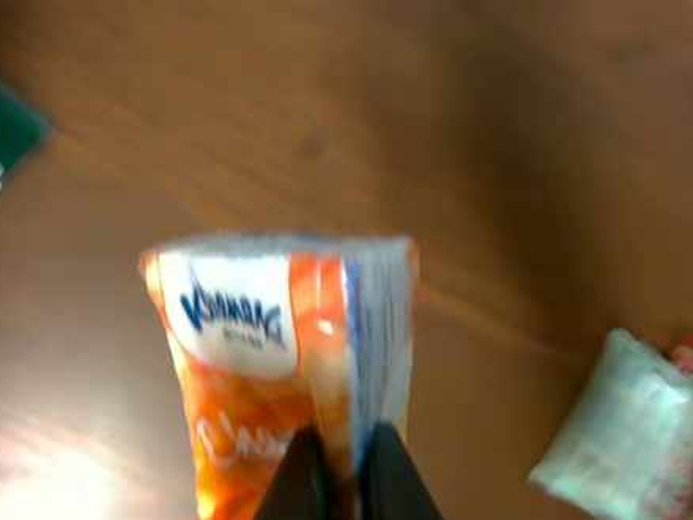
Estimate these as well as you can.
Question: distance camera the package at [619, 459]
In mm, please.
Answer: 380 millimeters.

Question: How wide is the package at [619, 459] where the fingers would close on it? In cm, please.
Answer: 10.2 centimeters.

